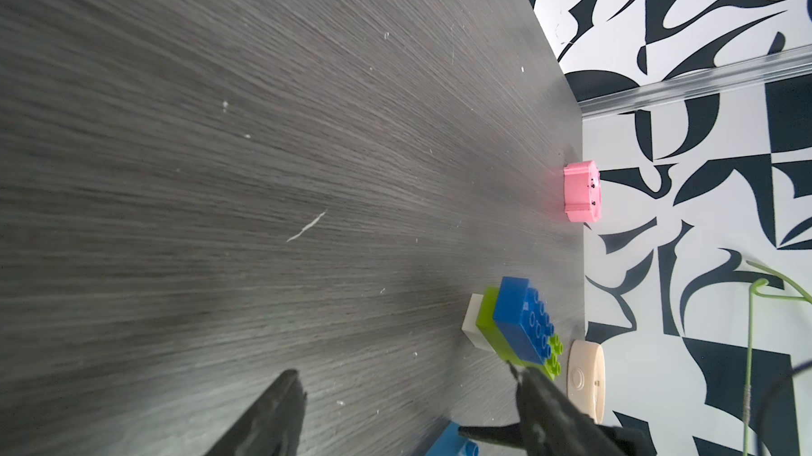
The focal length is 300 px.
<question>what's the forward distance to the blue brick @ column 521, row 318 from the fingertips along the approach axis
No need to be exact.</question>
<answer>That'd be 8 cm.</answer>
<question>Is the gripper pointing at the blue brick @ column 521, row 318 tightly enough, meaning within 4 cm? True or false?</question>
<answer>false</answer>
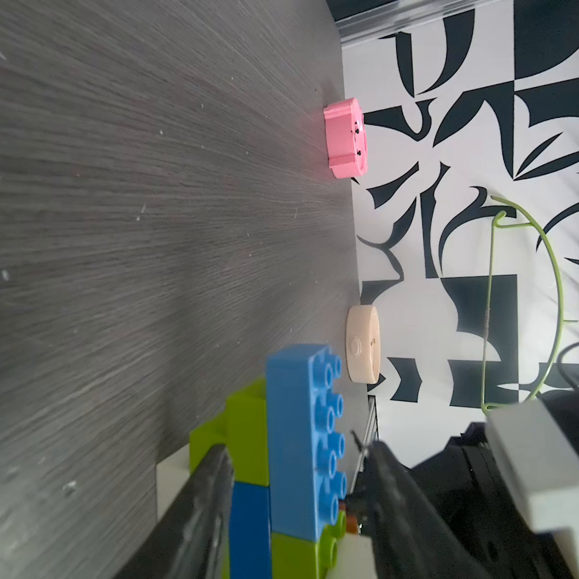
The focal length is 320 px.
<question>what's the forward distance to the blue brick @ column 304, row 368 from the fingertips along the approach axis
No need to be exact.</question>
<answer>That'd be 3 cm.</answer>
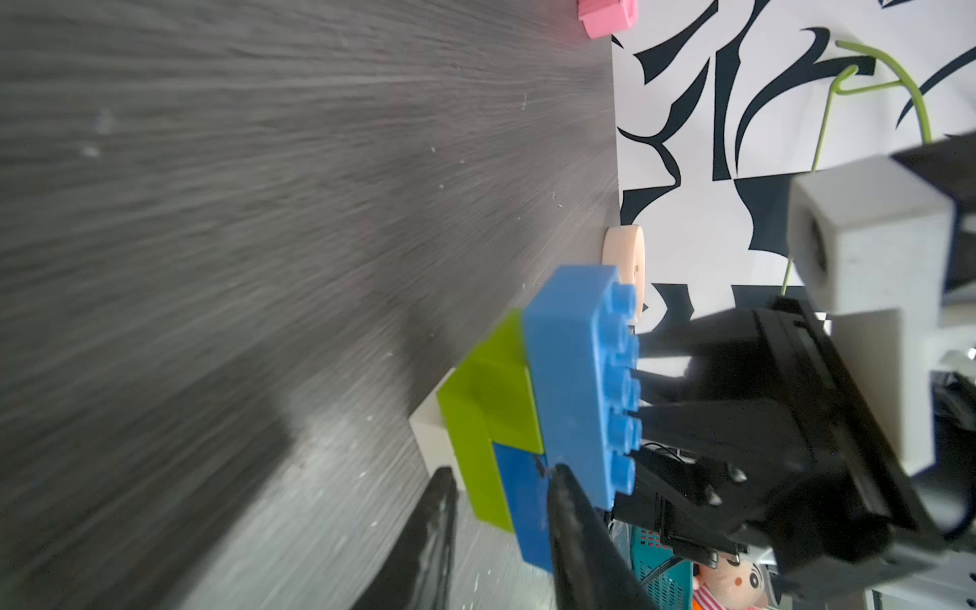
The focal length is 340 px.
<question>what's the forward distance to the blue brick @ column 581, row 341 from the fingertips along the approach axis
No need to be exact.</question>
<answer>That'd be 1 cm.</answer>
